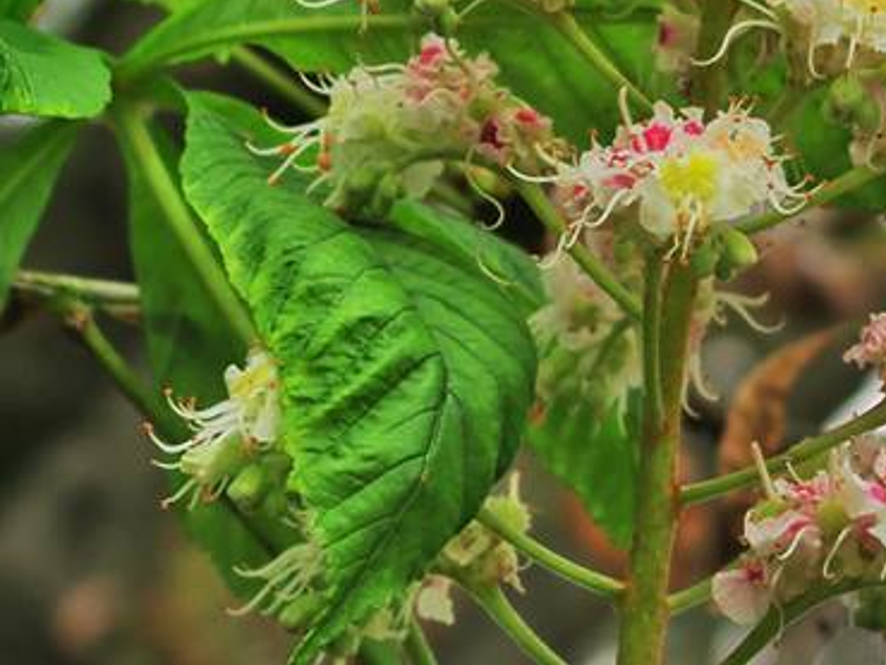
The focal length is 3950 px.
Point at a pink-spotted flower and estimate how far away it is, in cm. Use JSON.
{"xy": [877, 551], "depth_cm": 62.1}
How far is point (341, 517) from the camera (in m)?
0.591
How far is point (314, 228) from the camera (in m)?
0.628
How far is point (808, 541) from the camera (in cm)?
62.7
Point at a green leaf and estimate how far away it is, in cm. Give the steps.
Pixel: (369, 367)
Edge pixels: (231, 104), (437, 553)
Size in pixels = √((437 - 231)² + (553 - 104)²) = 494 px
Physical size ≈ 7.6 cm
Distance from the camera = focal length × physical size / size in pixels = 3950 × 7.6 / 494 = 60.8 cm
